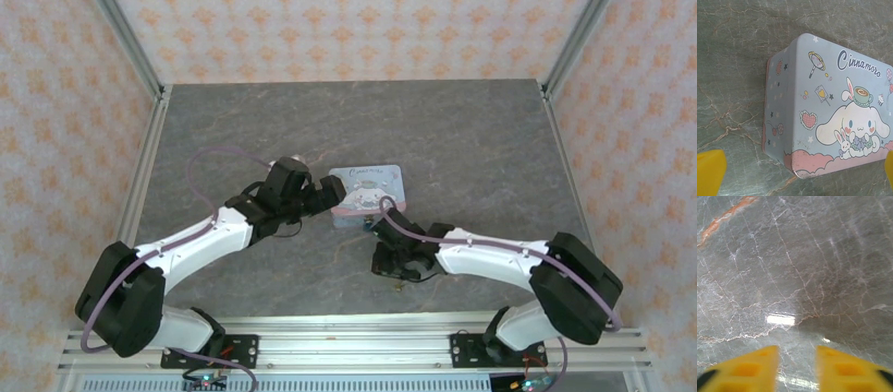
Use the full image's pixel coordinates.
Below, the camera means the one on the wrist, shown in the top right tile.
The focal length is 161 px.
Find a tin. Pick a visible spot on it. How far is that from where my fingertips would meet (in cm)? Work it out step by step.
Where the fingertips would meet: pixel (805, 157), depth: about 9.4 cm
Tin: pixel (838, 102), depth: about 16.3 cm
Forward = object depth - fingertip depth = 16.3 - 9.4 = 6.9 cm
Right of the fingertips: about 3.4 cm
Down from the fingertips: about -3.1 cm
Total distance = sqrt(forward^2 + right^2 + down^2) = sqrt(6.9^2 + 3.4^2 + (-3.1)^2) = 8.3 cm
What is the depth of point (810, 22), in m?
0.247
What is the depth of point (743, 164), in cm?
17.8
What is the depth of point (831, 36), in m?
0.272
